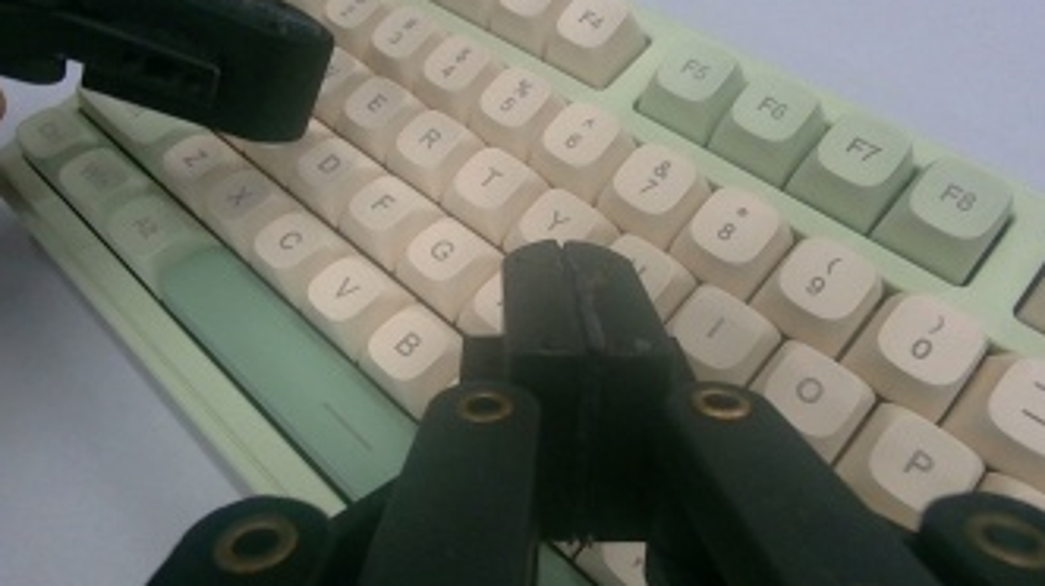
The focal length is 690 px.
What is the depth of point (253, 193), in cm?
15.2
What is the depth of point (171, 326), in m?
0.145
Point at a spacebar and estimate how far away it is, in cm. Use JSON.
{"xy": [335, 414], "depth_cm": 12.5}
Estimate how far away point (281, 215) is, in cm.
14.9
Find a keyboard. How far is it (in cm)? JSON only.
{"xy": [942, 313], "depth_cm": 11.4}
